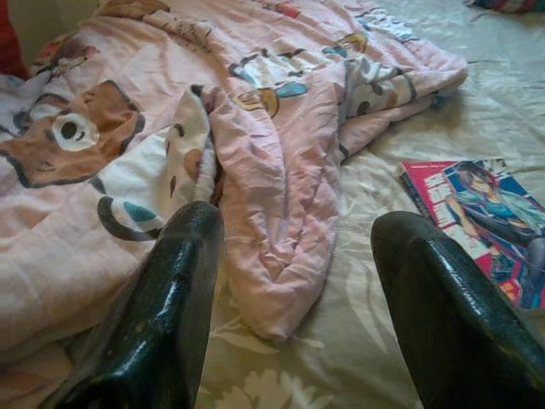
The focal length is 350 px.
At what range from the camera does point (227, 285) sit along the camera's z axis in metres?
0.294

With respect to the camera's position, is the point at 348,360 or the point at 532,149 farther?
the point at 532,149

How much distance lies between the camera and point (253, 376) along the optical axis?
0.268 m

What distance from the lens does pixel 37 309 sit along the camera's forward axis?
209 millimetres

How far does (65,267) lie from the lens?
0.738 ft

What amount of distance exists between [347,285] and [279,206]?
94 millimetres

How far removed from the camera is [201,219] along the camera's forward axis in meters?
0.087

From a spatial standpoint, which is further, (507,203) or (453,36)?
(453,36)

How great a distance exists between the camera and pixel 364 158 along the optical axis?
44.2cm

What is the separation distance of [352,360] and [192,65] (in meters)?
0.493

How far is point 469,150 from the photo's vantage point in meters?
0.474

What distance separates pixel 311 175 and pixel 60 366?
262mm

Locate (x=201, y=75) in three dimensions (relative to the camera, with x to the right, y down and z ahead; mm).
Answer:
(-109, -204, 535)

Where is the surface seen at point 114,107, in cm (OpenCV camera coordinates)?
(-20.6, -12.8, 44.8)

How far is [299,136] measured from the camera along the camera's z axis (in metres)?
0.373

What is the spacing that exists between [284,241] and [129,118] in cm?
28.1

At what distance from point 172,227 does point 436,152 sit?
462 millimetres

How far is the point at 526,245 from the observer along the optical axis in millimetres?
341

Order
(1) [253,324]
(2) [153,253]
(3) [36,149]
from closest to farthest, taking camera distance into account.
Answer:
(2) [153,253] → (1) [253,324] → (3) [36,149]

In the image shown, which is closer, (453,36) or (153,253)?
(153,253)

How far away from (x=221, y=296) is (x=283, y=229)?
0.258 ft

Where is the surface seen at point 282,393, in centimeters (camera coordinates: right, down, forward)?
(1.0, 14.9, 26.7)

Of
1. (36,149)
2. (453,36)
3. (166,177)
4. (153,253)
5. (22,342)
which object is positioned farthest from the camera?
(453,36)
